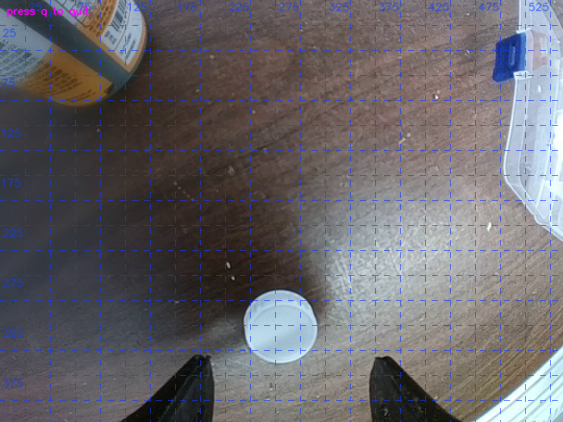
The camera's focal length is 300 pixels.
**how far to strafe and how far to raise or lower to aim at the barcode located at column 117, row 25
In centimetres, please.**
left 5.7, up 11.4

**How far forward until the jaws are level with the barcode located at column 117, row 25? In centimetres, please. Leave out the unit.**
2.6

